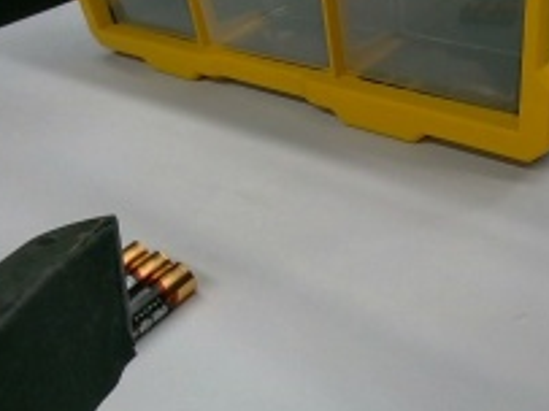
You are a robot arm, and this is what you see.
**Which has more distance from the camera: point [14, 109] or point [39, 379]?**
point [14, 109]

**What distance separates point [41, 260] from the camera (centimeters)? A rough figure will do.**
8 cm

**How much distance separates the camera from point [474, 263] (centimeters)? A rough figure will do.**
24 cm

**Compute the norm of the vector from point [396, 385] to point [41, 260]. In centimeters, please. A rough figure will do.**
15 cm

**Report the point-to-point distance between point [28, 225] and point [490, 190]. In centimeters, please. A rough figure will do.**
24 cm

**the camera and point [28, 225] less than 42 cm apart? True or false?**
true

